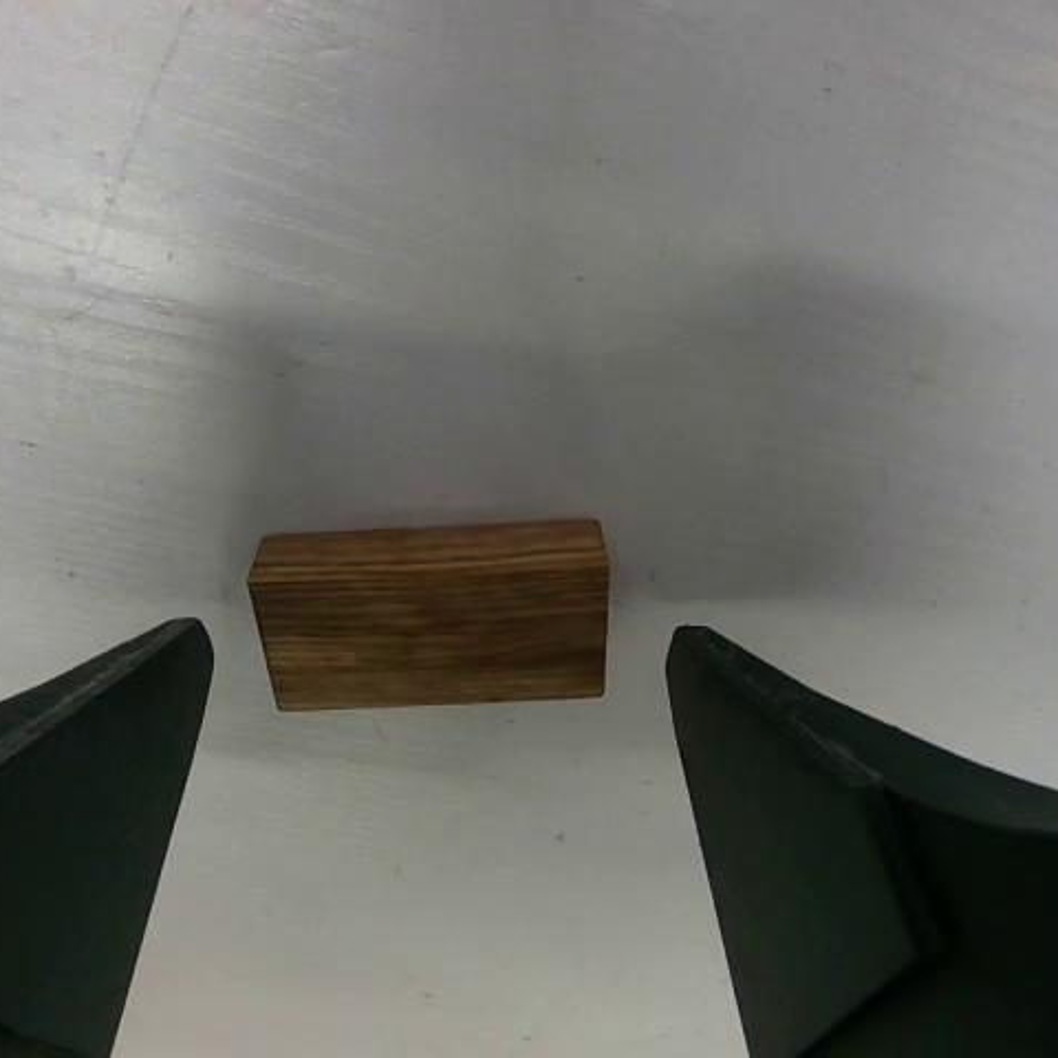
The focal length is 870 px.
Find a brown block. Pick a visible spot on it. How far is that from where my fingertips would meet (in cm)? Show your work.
Where the fingertips would meet: at (437, 641), depth ≈ 14.9 cm
Brown block: at (461, 611), depth ≈ 14.4 cm
Forward = object depth - fingertip depth = 14.4 - 14.9 = -0.5 cm
Right of the fingertips ≈ 0.4 cm
Down from the fingertips ≈ -0.6 cm
Total distance = √(forward² + right² + down²) = √((-0.5)² + 0.4² + (-0.6)²) = 0.9 cm
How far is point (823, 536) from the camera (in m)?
0.153
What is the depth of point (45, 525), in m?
0.150
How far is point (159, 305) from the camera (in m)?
0.129
